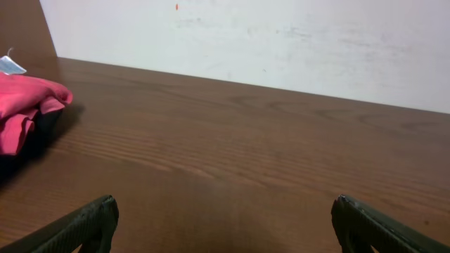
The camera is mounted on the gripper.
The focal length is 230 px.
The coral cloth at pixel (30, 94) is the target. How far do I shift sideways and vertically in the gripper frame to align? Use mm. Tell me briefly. The gripper should go 270 mm left and 25 mm down.
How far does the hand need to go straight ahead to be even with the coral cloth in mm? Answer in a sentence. For the fingertips to be even with the coral cloth, the arm must advance 228 mm.
